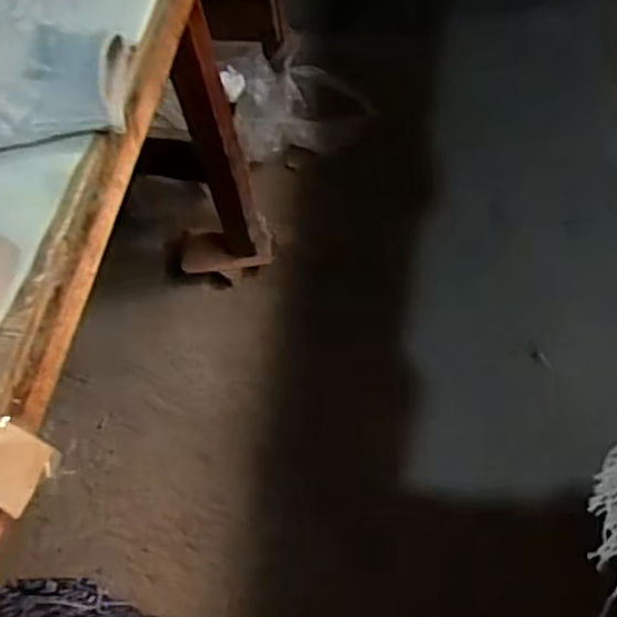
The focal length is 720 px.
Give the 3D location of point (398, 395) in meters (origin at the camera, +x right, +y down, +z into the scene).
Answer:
(0.151, 0.144, 1.164)

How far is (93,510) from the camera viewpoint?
3.690 feet

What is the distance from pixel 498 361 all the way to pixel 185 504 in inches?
21.38

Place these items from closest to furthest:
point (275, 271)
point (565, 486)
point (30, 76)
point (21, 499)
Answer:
point (21, 499) < point (30, 76) < point (565, 486) < point (275, 271)

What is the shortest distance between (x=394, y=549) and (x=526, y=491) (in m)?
0.223

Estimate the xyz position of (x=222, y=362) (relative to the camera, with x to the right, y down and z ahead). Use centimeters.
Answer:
(-13.8, 9.3, 120.2)

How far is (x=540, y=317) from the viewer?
1143 mm

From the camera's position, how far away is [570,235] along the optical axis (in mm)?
1218

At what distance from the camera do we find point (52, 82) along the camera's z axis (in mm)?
551

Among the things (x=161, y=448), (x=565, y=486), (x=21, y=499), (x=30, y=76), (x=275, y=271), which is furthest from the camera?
(x=275, y=271)

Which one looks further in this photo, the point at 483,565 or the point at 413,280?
the point at 413,280

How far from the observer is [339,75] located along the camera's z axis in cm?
149.1

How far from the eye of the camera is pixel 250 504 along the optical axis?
1092 mm

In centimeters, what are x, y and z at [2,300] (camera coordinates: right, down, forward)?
(-19.6, -0.4, 48.6)

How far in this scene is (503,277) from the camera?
1195 millimetres

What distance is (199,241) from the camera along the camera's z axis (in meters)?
1.275

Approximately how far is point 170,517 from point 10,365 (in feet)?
2.230

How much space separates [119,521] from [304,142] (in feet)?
2.440

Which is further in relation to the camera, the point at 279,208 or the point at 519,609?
the point at 279,208

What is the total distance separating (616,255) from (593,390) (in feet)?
0.818

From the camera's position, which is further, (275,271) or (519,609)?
(275,271)

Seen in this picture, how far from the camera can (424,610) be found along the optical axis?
3.318 ft

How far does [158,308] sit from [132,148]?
58.8cm
